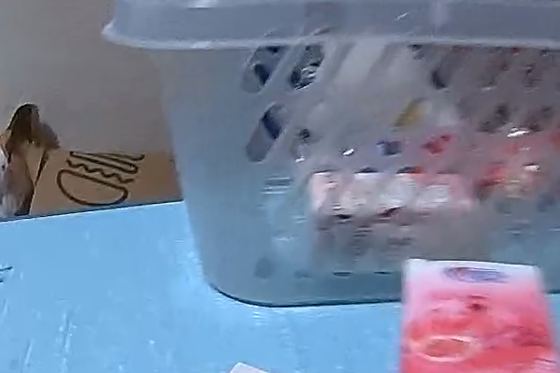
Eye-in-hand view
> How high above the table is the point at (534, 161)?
2.6 inches.
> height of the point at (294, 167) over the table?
2.6 inches.
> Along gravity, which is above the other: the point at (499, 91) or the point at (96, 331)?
The point at (499, 91).
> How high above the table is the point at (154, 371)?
0.0 inches.
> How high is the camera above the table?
6.5 inches.
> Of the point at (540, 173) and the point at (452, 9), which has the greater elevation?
The point at (452, 9).
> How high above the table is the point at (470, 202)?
1.9 inches.
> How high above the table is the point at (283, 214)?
1.8 inches.
